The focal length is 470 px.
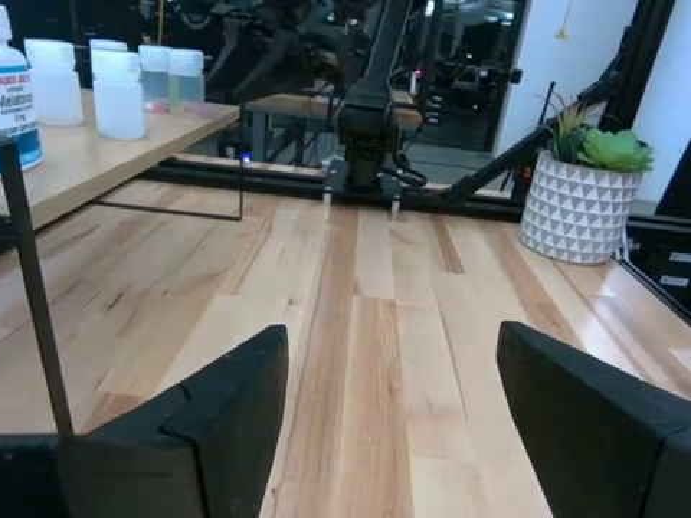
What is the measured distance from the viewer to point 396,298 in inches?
18.93

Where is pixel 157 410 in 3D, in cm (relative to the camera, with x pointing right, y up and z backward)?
(-2.6, -2.1, -6.5)

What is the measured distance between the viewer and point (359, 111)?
2.235 ft

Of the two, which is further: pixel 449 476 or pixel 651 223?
pixel 651 223

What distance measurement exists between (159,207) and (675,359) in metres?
0.626

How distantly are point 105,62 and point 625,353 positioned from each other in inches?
19.90

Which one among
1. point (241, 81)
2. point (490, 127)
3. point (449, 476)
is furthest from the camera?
point (490, 127)

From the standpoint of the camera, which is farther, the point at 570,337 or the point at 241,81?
the point at 241,81

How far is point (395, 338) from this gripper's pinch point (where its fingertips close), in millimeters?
310

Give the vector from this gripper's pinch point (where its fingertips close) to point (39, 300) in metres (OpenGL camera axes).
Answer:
(-0.161, 0.000, -0.118)

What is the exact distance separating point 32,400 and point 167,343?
9.7 cm

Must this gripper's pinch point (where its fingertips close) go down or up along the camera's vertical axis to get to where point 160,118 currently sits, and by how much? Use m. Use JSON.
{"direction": "up", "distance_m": 0.154}

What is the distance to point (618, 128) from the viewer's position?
0.676 metres

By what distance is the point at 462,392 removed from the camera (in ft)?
1.168

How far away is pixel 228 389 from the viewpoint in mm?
72

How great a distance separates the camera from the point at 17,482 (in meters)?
0.036

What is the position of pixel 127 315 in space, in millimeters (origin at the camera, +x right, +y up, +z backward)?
(-188, -49, -401)

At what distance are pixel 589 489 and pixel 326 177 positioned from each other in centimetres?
70.8

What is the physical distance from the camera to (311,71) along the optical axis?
1.521 ft

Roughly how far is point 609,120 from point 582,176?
161 mm

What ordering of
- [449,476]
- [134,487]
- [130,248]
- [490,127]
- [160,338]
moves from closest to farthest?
1. [134,487]
2. [449,476]
3. [160,338]
4. [130,248]
5. [490,127]

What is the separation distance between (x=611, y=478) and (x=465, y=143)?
387.5cm

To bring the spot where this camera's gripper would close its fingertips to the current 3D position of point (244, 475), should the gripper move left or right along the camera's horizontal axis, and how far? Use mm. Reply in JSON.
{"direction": "left", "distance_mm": 28}

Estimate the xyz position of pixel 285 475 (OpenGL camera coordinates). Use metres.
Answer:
(-0.035, -0.126, -0.270)

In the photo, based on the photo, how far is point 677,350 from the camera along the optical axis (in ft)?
1.447

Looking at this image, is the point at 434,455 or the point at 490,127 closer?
the point at 434,455

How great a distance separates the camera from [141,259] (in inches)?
19.64
